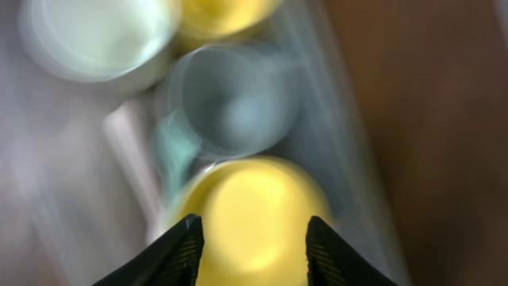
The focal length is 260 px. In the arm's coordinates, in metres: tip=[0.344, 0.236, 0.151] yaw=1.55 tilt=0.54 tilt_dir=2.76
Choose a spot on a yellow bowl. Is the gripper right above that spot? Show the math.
Yellow bowl: at (256, 199)
Going straight down, the gripper lands at: (220, 193)
Error right in the image ≈ 0.031 m
Error up in the image ≈ -0.004 m
Image right, in the arm's axes = (cos(yaw), sin(yaw)) = (cos(1.55), sin(1.55)) = (0.021, 1.000)
Image up, in the arm's axes = (-sin(yaw), cos(yaw)) = (-1.000, 0.021)
Move = error right × image right + error up × image up = 0.031 × (0.021, 1.000) + (-0.004) × (-1.000, 0.021) = (0.005, 0.031) m
New position = tip + move = (0.344, 0.236) + (0.005, 0.031) = (0.349, 0.267) m
Length of the move = √(0.005² + 0.031²) = 0.031 m
Lined up (within 0.02 m)? 0.031 ≥ 0.02, so no
